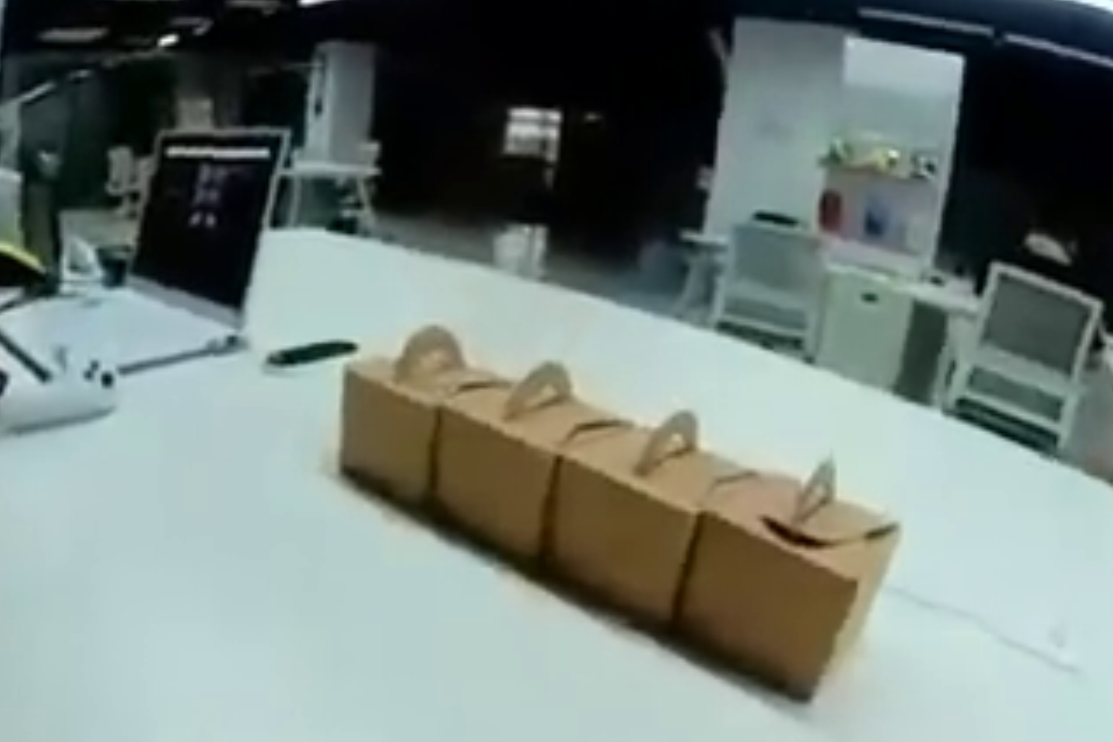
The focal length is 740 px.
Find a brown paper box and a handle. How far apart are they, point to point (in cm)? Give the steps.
Brown paper box: at (505, 439), depth ≈ 46.7 cm
Handle: at (677, 435), depth ≈ 45.6 cm
Difference in the image plane ≈ 10.7 cm
Depth difference = 46.7 − 45.6 = 1.1 cm
Distance = √(difference in the image plane² + depth difference²) = √(10.7² + 1.1²) = 10.8 cm
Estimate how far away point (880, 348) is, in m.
2.942
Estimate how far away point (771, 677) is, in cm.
38.9
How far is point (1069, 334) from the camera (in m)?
1.985
